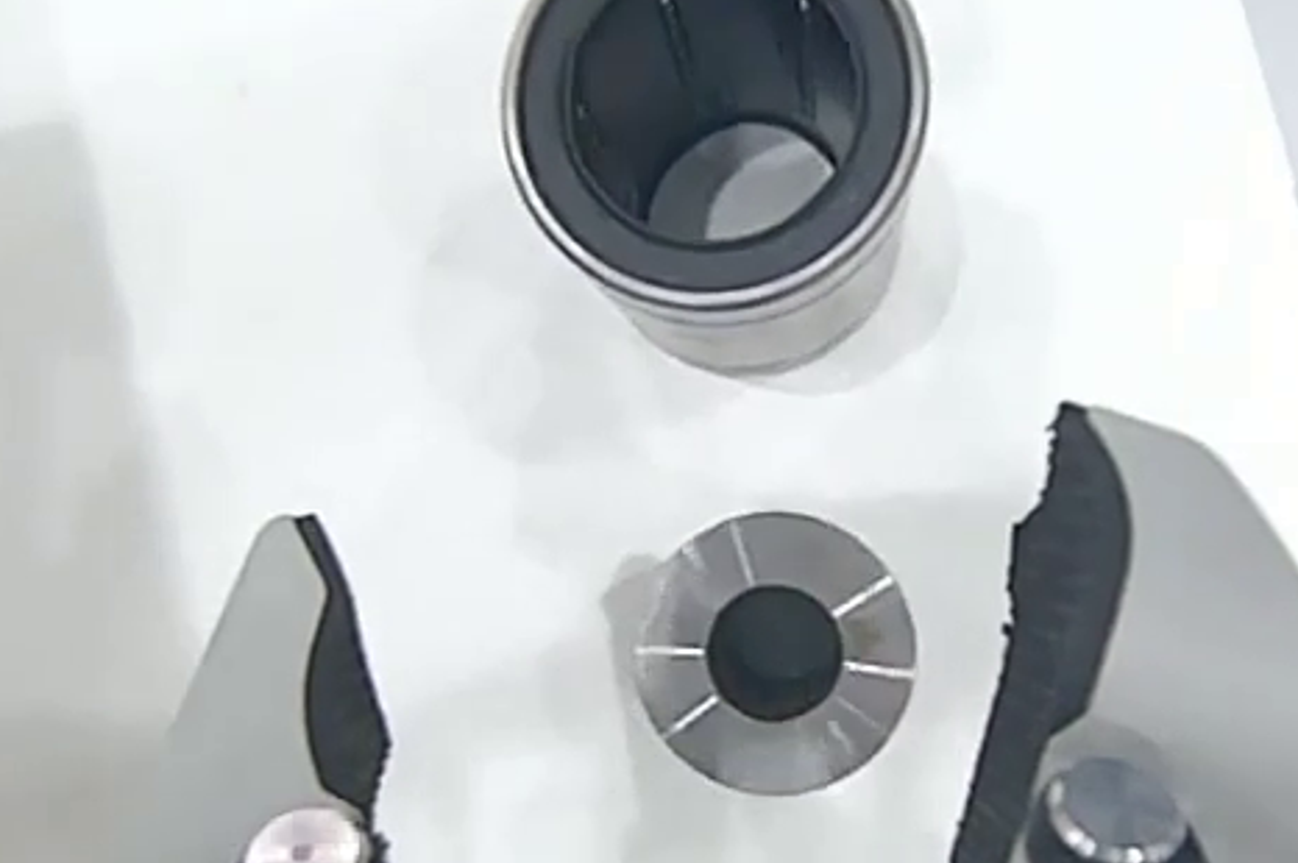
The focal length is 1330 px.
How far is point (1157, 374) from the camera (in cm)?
21.5
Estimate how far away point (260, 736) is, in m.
0.099
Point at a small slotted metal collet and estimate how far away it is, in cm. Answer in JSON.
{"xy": [767, 652], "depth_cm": 17.5}
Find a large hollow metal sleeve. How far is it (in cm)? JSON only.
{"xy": [720, 126], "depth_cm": 21.3}
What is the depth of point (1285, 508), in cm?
21.3
